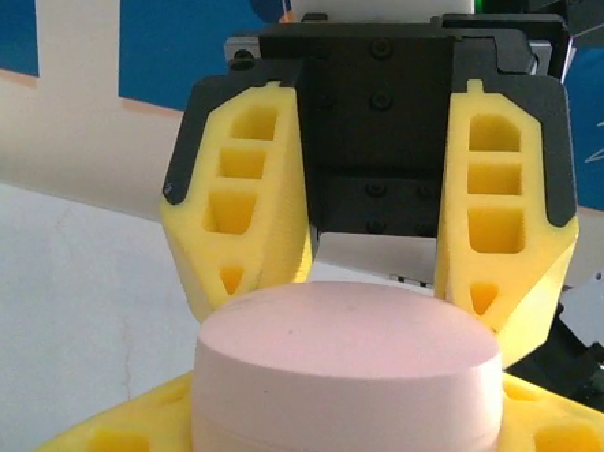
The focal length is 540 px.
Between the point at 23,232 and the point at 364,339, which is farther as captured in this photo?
the point at 23,232

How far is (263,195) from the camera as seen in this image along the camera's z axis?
0.377 feet

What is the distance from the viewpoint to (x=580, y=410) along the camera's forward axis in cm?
7.3

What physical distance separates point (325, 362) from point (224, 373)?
0.48 inches

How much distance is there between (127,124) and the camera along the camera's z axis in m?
0.735

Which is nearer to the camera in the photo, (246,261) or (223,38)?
(246,261)

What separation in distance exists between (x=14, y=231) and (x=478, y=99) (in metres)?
0.644

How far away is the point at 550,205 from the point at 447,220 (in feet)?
0.067

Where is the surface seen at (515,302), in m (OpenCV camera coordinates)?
(0.038, 0.014, 0.093)

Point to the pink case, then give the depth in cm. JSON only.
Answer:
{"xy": [349, 411], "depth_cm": 5.9}

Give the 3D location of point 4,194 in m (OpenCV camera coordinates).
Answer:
(-0.379, -0.041, 0.708)

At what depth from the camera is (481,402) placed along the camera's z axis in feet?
0.212

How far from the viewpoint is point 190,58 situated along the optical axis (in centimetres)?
67.4

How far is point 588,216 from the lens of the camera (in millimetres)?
668

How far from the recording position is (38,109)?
29.54 inches

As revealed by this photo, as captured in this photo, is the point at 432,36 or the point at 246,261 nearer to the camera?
the point at 246,261

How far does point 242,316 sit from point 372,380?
28 millimetres

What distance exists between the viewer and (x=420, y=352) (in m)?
0.068
